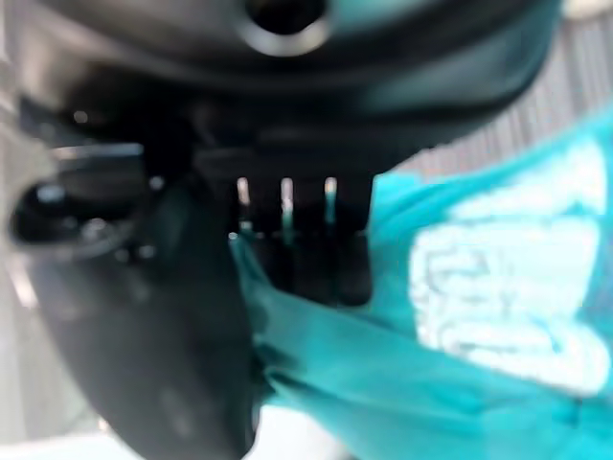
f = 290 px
Relative to the camera, is the spot at pixel 381,350 farther off than the spot at pixel 378,237?
Answer:
no
Distance of the spot at pixel 380,275 from the lens?
Answer:
15.3cm
hey which is further back, the spot at pixel 444,144 or the spot at pixel 492,294
Answer:
the spot at pixel 492,294
What's the range from the camera to the spot at pixel 184,278?
Answer:
7.5cm
